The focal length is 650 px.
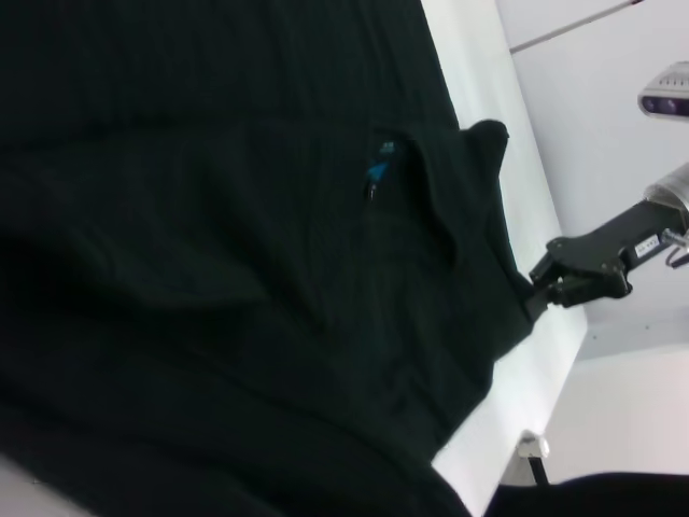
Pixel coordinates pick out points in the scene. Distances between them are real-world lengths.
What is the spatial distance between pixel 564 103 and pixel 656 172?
144mm

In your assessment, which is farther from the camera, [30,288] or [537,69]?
[537,69]

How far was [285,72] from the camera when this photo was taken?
0.325 metres

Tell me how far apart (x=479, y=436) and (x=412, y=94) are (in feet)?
0.800

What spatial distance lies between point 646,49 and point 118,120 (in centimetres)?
77.3

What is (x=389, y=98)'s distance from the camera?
441 millimetres

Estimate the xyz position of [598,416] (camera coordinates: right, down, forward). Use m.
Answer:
(0.404, 0.238, 1.025)

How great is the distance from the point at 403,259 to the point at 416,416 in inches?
3.65

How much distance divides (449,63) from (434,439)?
378mm

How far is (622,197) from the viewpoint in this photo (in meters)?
0.853

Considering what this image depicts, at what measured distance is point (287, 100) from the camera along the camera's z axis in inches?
12.63

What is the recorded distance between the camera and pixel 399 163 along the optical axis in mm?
412

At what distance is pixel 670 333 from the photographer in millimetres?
913

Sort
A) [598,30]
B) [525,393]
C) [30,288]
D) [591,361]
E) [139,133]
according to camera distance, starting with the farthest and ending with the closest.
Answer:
[591,361] > [598,30] > [525,393] > [139,133] > [30,288]

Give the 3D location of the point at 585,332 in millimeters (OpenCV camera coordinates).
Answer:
(319, 89, 850)

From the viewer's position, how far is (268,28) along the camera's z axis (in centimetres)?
32.1

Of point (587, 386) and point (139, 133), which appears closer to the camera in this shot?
point (139, 133)

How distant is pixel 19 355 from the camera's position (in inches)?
6.46

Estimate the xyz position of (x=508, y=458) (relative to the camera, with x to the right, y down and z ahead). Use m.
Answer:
(0.120, 0.137, 0.463)

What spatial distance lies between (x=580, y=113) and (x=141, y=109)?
0.749m

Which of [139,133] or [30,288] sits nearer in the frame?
[30,288]

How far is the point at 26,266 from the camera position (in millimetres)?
172

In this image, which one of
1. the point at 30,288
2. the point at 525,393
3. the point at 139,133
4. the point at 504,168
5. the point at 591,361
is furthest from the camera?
the point at 591,361
